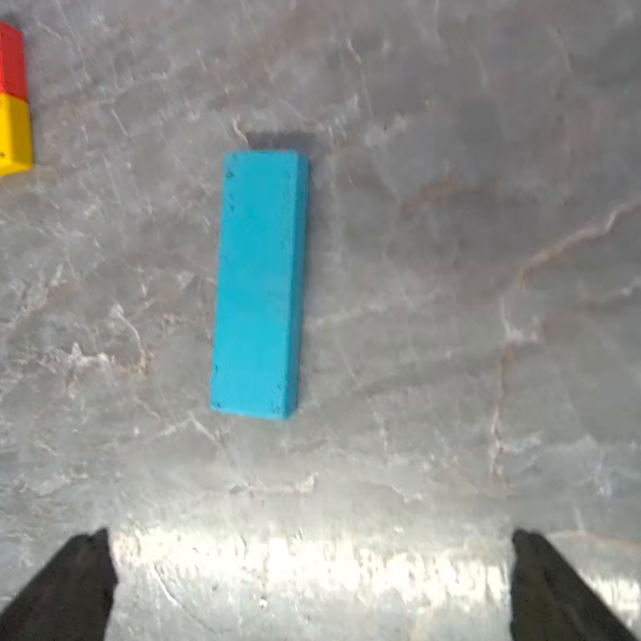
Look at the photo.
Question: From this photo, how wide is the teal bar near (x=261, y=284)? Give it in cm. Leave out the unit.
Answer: 3.2

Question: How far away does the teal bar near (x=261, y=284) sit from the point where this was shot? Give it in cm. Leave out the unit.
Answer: 21.3

